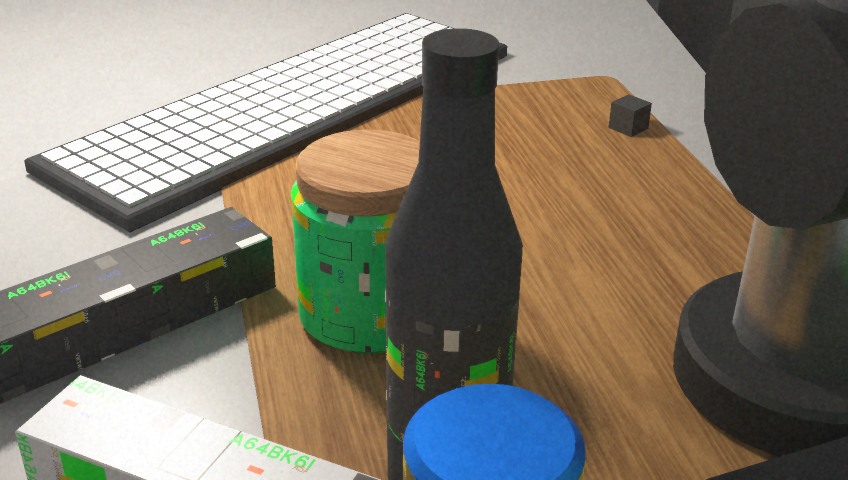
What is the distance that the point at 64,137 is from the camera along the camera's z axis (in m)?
0.848

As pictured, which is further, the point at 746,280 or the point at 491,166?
the point at 746,280

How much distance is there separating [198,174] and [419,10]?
1.408 feet

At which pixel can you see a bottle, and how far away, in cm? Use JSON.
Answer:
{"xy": [451, 243], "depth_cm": 42.6}

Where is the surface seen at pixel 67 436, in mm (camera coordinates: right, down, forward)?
(-170, 94, 496)

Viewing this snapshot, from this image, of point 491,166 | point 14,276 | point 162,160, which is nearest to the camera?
point 491,166

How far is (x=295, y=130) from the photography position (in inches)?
32.59

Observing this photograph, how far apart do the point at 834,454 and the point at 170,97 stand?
637 mm

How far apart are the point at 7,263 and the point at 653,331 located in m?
0.422

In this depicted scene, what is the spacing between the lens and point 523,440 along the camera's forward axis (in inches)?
14.73

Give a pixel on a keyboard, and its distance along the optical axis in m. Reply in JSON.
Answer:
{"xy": [238, 125], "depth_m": 0.834}

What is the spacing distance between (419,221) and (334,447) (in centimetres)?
16.8

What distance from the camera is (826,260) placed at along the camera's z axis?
0.505m

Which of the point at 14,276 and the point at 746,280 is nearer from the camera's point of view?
the point at 746,280

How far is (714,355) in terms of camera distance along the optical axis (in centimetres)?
55.7

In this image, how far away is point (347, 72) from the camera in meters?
0.925

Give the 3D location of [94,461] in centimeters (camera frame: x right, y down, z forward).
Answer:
(-15.3, 10.3, 48.3)

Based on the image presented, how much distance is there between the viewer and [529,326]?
2.083 ft

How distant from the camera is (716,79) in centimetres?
51.3
